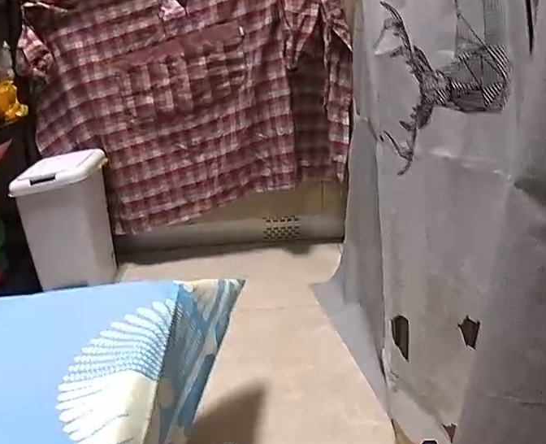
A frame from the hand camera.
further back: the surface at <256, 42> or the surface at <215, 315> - The surface at <256, 42>.
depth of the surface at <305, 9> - 1094 mm.
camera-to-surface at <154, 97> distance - 1198 mm.
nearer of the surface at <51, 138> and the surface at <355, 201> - The surface at <355, 201>.
